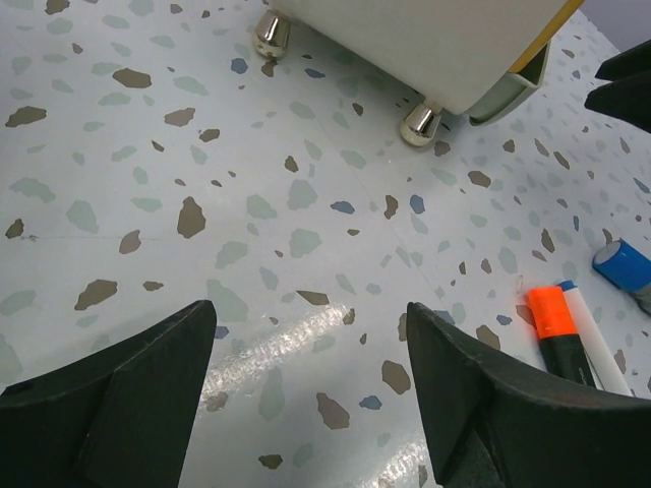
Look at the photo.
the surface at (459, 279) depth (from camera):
25.7 centimetres
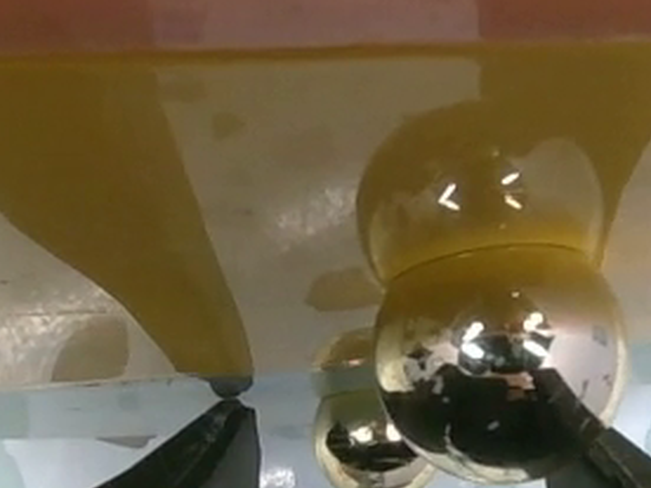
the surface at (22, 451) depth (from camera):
20.9 centimetres
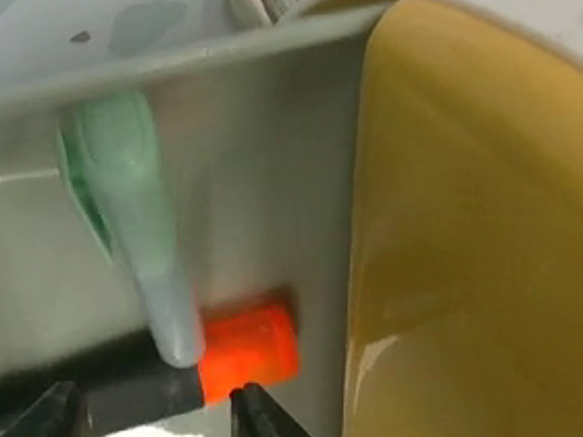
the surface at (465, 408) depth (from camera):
13.4 centimetres
